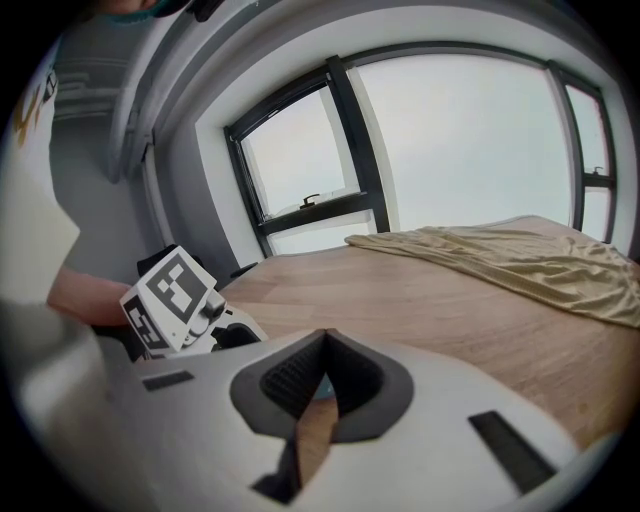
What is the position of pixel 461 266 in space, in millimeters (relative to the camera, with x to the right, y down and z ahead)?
(310, 29, 269)

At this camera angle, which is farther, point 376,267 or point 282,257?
point 282,257

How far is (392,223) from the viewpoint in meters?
0.824

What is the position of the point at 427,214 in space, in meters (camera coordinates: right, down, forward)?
(0.626, -0.235, 0.790)

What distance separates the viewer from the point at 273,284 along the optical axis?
0.488m

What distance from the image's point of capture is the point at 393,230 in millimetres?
830

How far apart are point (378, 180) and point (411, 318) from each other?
28.50 inches

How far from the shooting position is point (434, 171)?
2.233 feet

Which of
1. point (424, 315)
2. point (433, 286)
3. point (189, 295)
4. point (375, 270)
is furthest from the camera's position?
point (375, 270)

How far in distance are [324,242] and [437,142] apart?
956 millimetres

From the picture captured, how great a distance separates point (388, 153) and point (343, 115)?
333 mm

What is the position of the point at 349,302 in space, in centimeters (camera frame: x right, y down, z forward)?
(5.5, 10.2, 30.5)

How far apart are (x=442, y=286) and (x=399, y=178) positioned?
0.748m

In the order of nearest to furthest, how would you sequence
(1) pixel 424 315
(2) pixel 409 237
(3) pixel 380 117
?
(1) pixel 424 315 < (2) pixel 409 237 < (3) pixel 380 117

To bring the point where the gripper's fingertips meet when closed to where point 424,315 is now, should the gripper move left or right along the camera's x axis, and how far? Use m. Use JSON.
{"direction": "right", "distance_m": 0.175}

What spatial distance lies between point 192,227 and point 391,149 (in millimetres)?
1566

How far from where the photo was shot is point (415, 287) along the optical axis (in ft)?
0.925

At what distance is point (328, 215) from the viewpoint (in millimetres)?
967

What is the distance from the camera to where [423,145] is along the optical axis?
64.5 cm

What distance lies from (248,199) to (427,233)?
118.3 cm

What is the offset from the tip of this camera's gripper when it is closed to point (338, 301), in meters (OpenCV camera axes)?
(0.040, 0.051, 0.212)

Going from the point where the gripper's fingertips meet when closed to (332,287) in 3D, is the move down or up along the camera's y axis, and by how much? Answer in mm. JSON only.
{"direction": "down", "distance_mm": 33}

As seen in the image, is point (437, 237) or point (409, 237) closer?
point (437, 237)

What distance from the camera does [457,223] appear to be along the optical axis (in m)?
0.733

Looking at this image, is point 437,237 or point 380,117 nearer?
point 437,237

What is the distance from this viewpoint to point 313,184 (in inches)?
37.81

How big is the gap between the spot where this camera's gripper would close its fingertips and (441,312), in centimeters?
23.0
